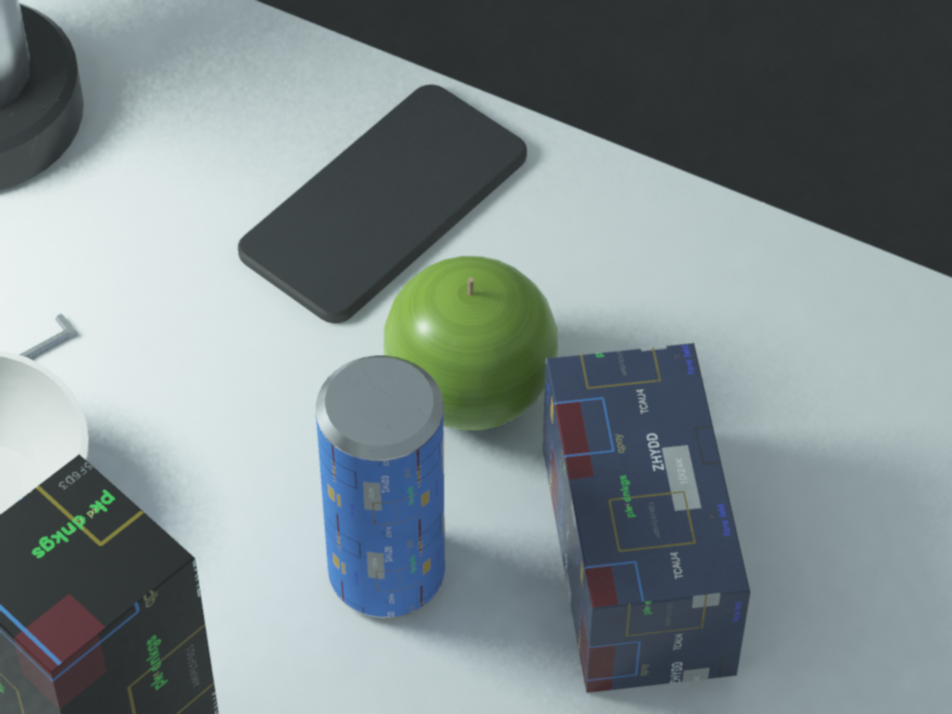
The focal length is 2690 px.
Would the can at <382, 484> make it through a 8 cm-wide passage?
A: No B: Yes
B
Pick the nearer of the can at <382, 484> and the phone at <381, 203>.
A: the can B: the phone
A
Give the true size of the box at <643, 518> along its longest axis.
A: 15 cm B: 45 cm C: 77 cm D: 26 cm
A
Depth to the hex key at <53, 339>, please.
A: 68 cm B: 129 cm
B
